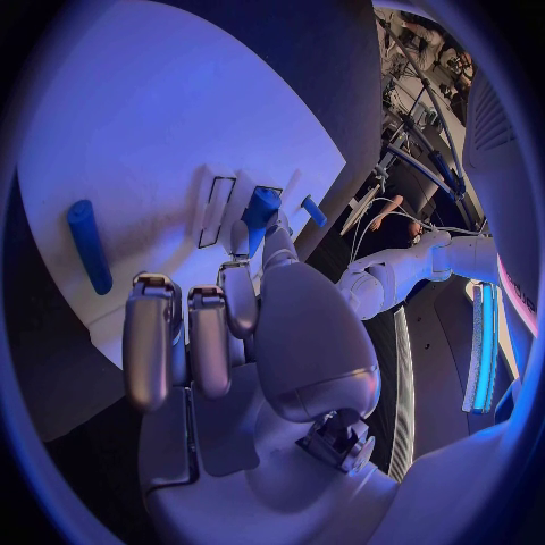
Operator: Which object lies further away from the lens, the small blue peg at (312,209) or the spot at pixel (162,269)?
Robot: small blue peg at (312,209)
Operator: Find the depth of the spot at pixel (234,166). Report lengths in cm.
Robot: 10.5
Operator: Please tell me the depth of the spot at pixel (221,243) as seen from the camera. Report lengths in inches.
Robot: 5.4
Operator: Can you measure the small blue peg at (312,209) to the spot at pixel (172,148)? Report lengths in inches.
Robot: 7.8
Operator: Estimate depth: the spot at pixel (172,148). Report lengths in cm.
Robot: 6.4
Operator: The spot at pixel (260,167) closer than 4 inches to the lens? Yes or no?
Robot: no
